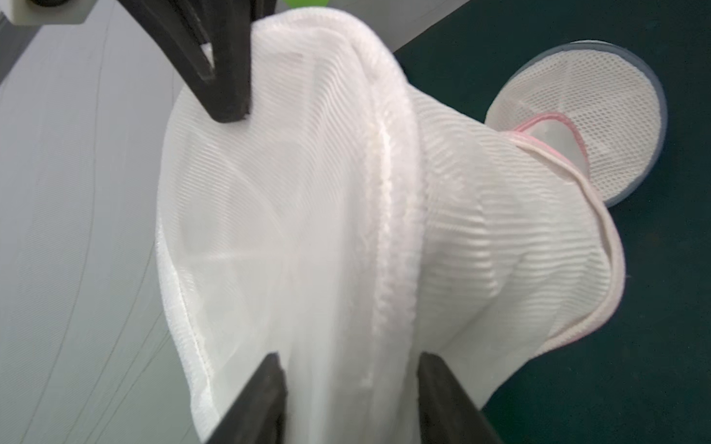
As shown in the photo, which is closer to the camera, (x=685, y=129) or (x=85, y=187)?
(x=685, y=129)

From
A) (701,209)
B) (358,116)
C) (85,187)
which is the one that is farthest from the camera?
(85,187)

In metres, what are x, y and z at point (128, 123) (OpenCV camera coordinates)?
(-0.390, -0.160, 0.545)

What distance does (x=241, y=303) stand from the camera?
0.472ft

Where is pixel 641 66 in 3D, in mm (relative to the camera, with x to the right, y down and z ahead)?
(256, -131, 282)

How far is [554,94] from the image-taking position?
31.4cm

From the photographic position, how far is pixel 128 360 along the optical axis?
51.0cm

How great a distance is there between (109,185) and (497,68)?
62.7 centimetres

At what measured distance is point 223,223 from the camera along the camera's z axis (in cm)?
14.6

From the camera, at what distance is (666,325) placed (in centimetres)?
26.7

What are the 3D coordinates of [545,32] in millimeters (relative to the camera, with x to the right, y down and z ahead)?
(257, -241, 420)

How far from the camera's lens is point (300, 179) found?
108mm

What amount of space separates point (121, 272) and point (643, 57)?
0.729 metres

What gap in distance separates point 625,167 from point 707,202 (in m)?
0.061

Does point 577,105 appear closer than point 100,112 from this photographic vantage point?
Yes

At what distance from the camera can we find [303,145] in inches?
4.08

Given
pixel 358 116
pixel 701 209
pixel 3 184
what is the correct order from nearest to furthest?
pixel 358 116
pixel 701 209
pixel 3 184

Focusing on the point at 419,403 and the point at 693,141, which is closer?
the point at 419,403

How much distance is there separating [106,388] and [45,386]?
69 mm

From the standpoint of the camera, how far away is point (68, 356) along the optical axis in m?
0.461

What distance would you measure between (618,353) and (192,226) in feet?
1.109

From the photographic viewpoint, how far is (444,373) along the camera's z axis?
0.286 ft

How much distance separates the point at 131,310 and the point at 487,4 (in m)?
0.742
